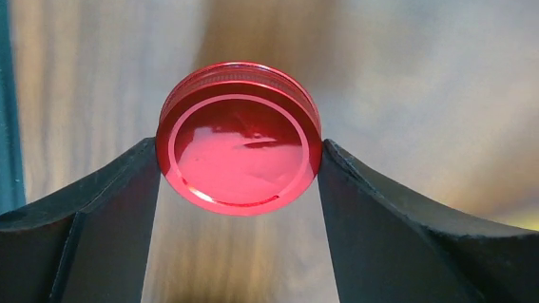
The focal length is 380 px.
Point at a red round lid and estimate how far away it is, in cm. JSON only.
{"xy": [240, 129], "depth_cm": 13.2}
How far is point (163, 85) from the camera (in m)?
0.177
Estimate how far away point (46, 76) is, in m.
0.178
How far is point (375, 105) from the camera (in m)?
0.176
